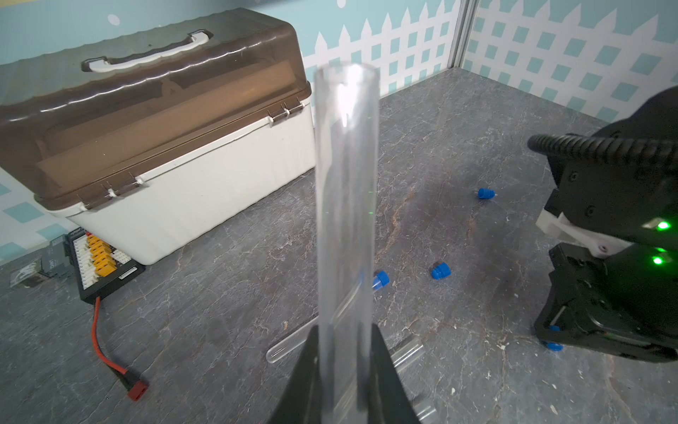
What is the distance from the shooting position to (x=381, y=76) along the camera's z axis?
63.8 centimetres

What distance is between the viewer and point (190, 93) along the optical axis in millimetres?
265

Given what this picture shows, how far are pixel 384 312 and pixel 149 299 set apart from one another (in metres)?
0.31

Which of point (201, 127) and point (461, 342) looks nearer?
point (461, 342)

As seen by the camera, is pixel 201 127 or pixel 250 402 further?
pixel 201 127

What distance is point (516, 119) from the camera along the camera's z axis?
520 millimetres

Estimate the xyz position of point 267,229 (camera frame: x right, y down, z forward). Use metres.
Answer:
(-0.118, 0.035, 0.370)

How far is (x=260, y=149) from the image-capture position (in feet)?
1.13

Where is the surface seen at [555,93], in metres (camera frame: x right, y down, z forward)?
(0.532, -0.263, 0.591)

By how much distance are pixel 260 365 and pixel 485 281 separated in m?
0.28

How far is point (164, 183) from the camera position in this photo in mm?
281

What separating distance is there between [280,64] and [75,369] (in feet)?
1.35

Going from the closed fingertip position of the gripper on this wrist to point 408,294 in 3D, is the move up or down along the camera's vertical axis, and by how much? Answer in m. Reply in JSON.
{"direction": "down", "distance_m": 0.052}

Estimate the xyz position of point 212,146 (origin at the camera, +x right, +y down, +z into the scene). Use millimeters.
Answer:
(-162, -68, 292)

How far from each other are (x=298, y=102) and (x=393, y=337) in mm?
309

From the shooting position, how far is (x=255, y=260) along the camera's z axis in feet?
1.11

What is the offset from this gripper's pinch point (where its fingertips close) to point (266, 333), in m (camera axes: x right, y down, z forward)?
(-0.090, 0.089, 0.181)

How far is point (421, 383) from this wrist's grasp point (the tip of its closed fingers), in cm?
19.9

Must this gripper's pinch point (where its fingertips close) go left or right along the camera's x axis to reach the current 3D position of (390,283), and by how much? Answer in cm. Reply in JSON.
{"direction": "right", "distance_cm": 6.0}

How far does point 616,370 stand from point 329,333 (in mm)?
345

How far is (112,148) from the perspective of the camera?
24.6cm

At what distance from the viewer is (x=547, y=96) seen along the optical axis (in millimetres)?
608

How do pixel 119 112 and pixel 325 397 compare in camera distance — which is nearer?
pixel 325 397

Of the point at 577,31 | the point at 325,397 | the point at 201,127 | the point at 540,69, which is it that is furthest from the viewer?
the point at 540,69

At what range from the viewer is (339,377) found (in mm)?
62

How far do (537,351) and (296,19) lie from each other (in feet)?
1.94

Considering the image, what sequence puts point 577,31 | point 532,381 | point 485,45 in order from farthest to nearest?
point 485,45
point 577,31
point 532,381
